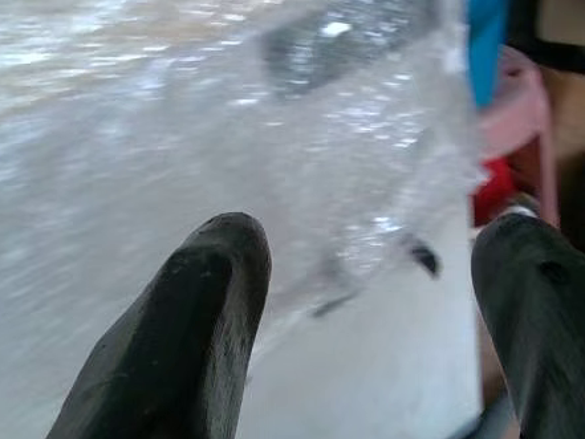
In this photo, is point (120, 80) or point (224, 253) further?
point (120, 80)

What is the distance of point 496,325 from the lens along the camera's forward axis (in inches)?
3.54

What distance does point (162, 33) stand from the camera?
0.236 metres

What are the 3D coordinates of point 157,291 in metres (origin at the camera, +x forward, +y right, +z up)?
(0.073, -0.018, -0.009)

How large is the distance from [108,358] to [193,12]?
0.668ft

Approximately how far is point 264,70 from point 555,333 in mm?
225

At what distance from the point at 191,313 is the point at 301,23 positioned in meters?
0.227

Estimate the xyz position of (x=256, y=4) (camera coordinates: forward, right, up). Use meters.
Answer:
(0.250, -0.016, 0.100)

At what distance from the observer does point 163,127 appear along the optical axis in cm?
25.7

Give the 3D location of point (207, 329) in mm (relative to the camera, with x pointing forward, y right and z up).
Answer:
(67, -10, -13)

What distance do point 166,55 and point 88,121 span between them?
0.146 ft

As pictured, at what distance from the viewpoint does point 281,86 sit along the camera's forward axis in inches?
10.93

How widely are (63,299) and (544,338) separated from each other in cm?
25.2

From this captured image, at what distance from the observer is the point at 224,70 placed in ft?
0.846

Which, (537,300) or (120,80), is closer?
(537,300)

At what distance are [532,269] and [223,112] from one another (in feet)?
0.693

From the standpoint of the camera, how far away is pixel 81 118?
0.238m

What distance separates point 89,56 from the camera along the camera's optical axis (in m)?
0.227

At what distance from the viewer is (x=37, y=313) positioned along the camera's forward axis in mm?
274

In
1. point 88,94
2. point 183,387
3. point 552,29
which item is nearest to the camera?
point 183,387

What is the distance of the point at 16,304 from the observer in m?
0.267

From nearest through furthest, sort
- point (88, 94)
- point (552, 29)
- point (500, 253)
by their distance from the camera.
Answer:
point (500, 253) < point (88, 94) < point (552, 29)
